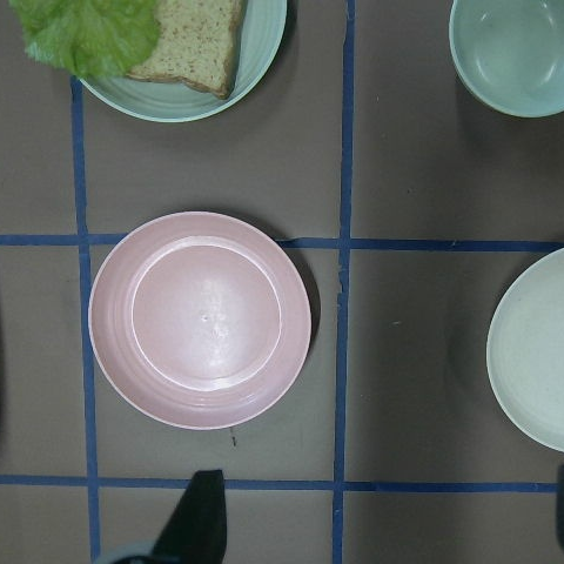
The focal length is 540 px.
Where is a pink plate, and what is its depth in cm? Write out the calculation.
Position in the image: (199, 310)
Opposite edges: (89, 320), (309, 320)
Size in pixels = 309 - 89 = 220 px
True size: about 19.9 cm
Depth = focal length * true size / size in pixels = 540 * 19.9 / 220 = 48.8 cm
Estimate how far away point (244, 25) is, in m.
0.475
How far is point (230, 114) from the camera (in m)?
0.492
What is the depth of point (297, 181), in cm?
50.1
